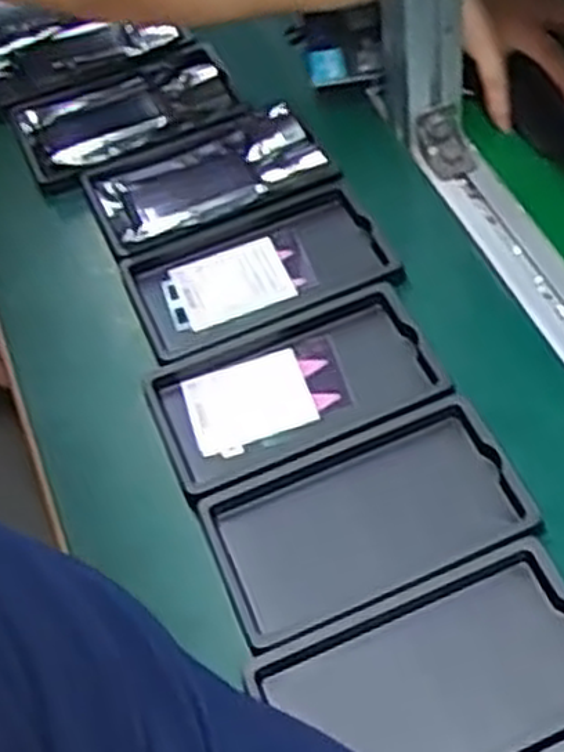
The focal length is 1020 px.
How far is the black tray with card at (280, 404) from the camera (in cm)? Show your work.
Edge pixels: (163, 439), (419, 333)
Physical size ~ 16.1 cm
Size in pixels = sqrt((419 - 163)**2 + (439 - 333)**2) = 277 px
Distance = focal length * physical size / size in pixels = 1020 * 16.1 / 277 = 59.3 cm
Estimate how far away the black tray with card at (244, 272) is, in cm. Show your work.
Edge pixels: (139, 317), (372, 226)
Physical size ~ 15.8 cm
Size in pixels = sqrt((372 - 139)**2 + (317 - 226)**2) = 250 px
Distance = focal length * physical size / size in pixels = 1020 * 15.8 / 250 = 64.5 cm
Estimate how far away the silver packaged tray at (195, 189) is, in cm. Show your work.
Edge pixels: (99, 222), (313, 137)
Physical size ~ 15.7 cm
Size in pixels = sqrt((313 - 99)**2 + (222 - 137)**2) = 230 px
Distance = focal length * physical size / size in pixels = 1020 * 15.7 / 230 = 69.6 cm
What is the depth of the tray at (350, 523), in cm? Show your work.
Edge pixels: (226, 584), (506, 458)
Physical size ~ 16.2 cm
Size in pixels = sqrt((506 - 226)**2 + (584 - 458)**2) = 307 px
Distance = focal length * physical size / size in pixels = 1020 * 16.2 / 307 = 53.8 cm
